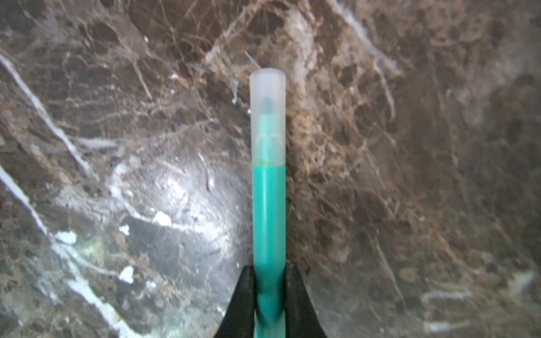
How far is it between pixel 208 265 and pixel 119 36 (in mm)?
116

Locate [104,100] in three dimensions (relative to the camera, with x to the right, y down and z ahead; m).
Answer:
(-0.083, -0.032, 0.095)

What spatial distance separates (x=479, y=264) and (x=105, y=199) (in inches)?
7.69

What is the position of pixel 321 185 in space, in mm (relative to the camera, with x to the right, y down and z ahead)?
(26, 8, 94)

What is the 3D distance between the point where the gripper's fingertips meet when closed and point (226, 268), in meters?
0.025

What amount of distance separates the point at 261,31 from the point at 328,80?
37 mm

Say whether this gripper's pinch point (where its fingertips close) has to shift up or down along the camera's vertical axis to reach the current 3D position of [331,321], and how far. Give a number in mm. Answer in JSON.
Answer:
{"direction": "down", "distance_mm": 27}

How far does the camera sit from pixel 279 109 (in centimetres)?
7.8

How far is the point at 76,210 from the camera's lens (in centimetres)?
10.4

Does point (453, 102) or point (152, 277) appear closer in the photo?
point (453, 102)

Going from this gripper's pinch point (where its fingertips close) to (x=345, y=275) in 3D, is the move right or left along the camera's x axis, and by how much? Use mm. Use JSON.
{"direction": "right", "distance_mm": 39}

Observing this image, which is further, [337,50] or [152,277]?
[152,277]

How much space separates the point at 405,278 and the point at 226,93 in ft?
0.411

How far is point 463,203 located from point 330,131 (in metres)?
0.072

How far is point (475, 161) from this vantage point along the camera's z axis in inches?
3.46

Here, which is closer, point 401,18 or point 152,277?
point 401,18

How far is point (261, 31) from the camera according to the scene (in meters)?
0.086

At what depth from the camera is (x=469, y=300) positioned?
97 mm

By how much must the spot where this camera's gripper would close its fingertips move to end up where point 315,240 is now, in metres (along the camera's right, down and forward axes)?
(0.023, -0.016, 0.002)

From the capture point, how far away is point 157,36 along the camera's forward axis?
8.9cm

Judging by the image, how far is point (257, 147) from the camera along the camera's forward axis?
0.258ft

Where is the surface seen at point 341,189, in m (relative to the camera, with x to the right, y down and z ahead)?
(0.035, 0.010, 0.093)

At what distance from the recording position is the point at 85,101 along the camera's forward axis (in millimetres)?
96

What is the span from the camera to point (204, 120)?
9.3 centimetres

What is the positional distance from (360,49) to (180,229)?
0.394 feet
